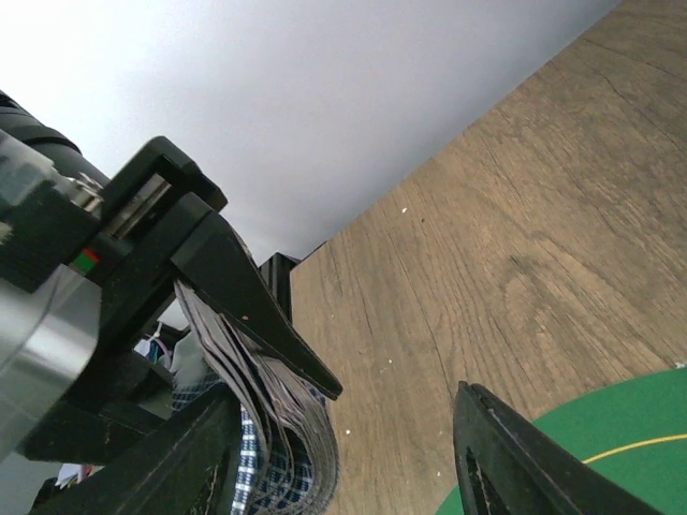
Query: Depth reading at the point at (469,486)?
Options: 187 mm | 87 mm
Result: 87 mm
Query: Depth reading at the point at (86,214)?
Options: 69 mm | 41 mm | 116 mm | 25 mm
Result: 69 mm
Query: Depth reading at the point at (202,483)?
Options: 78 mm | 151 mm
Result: 78 mm
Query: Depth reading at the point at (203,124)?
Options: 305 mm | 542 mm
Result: 542 mm
